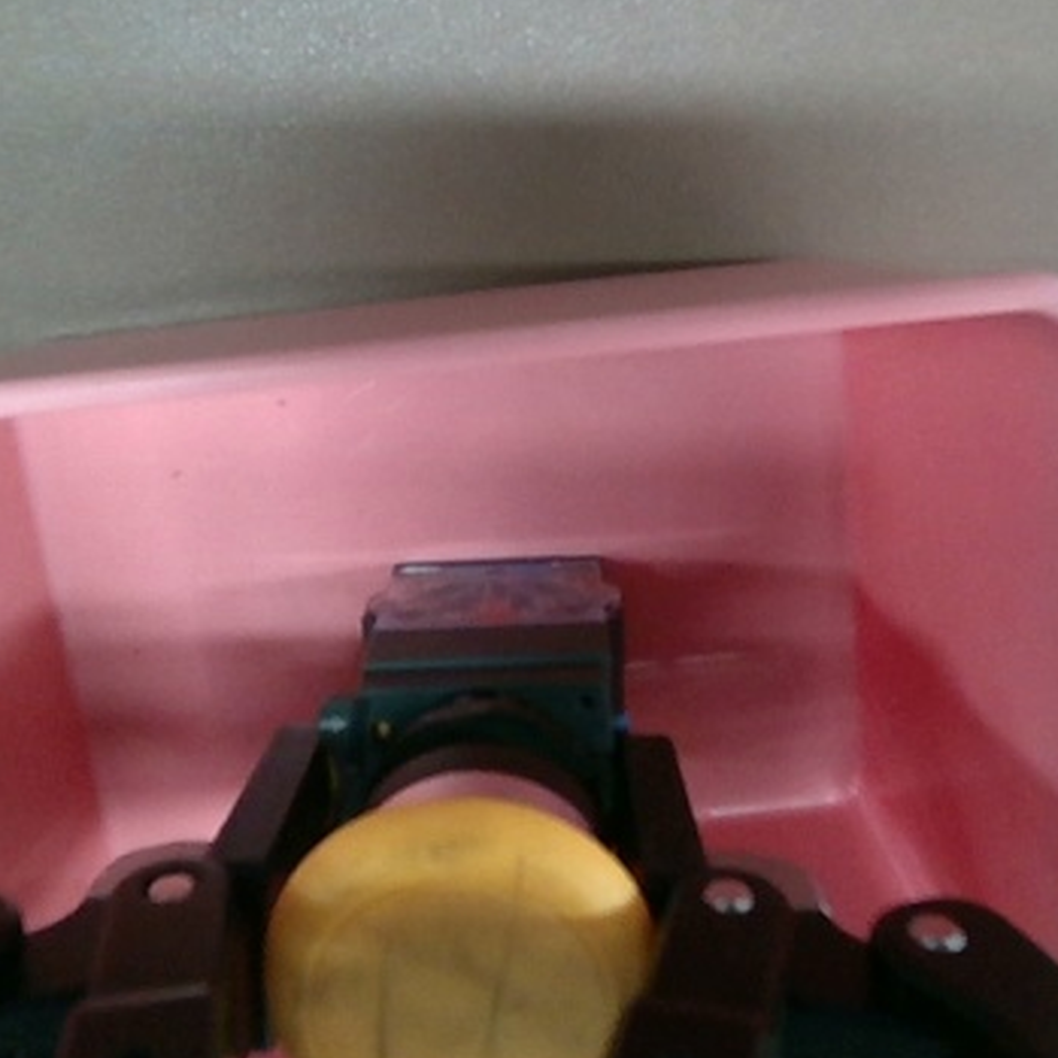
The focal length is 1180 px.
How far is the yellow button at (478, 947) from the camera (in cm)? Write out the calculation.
True size: about 3.7 cm
Edge pixels: (268, 947), (650, 947)
Size in the image = 650 - 268 = 382 px
Distance from the camera = focal length * true size / size in the image = 1180 * 3.7 / 382 = 11.4 cm
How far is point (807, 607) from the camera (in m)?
0.192
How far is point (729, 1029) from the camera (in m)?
0.090
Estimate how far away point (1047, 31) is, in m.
0.173
